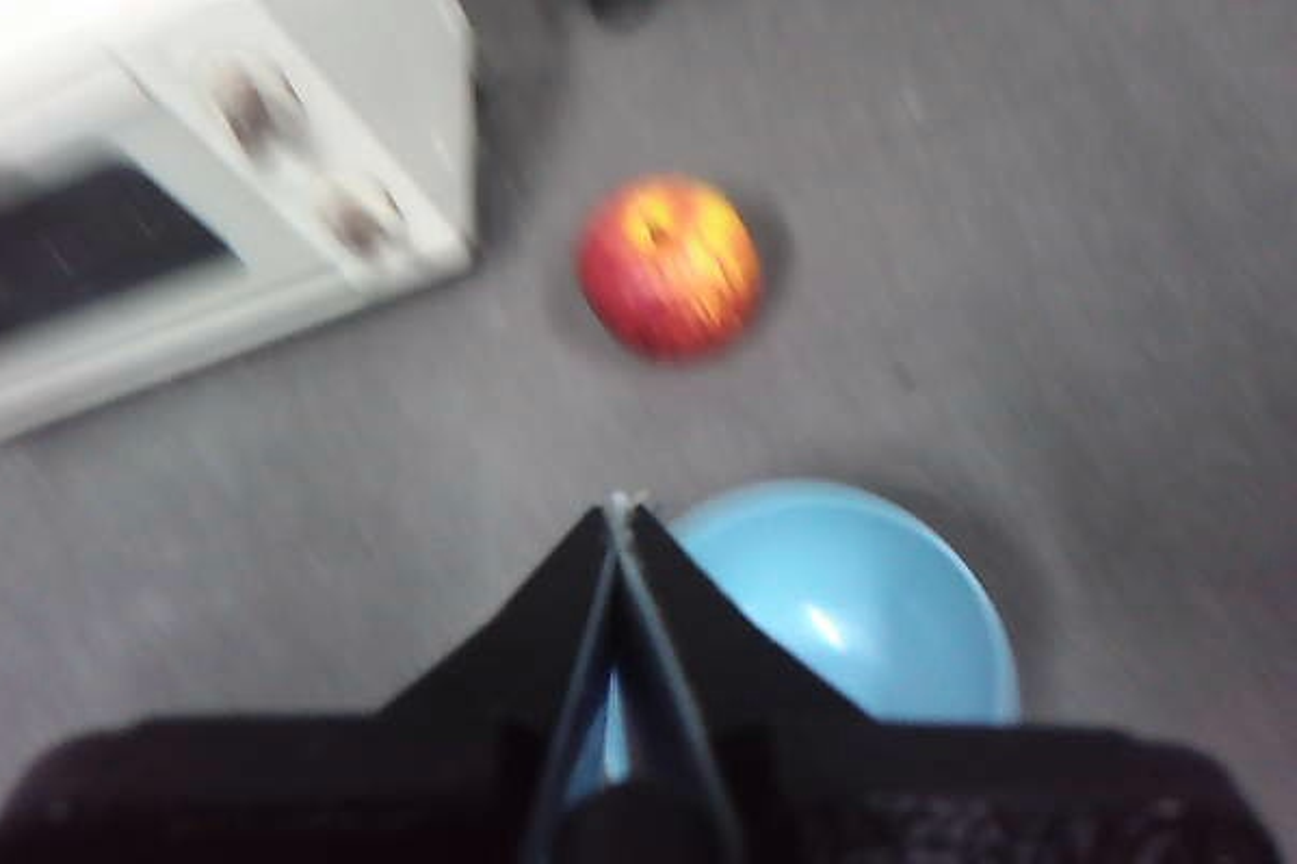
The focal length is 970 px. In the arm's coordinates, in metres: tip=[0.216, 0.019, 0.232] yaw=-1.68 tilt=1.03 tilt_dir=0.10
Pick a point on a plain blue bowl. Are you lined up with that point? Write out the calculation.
Plain blue bowl: at (854, 600)
Spot straight below the gripper: (853, 827)
Error right in the picture ≈ 0.012 m
Error up in the picture ≈ 0.066 m
Picture right, in the arm's axes = (cos(yaw), sin(yaw)) = (cos(-1.68), sin(-1.68)) = (-0.109, -0.994)
Picture up, in the arm's axes = (-sin(yaw), cos(yaw)) = (0.994, -0.109)
Move = error right * picture right + error up * picture up = 0.012 * (-0.109, -0.994) + 0.066 * (0.994, -0.109) = (0.064, -0.019) m
Target = tip + move = (0.216, 0.019) + (0.064, -0.019) = (0.280, 0.000) m
Length of the move = sqrt(0.064^2 + (-0.019)^2) = 0.067 m
Lined up (within 0.02 m)? 0.067 >= 0.02, so no
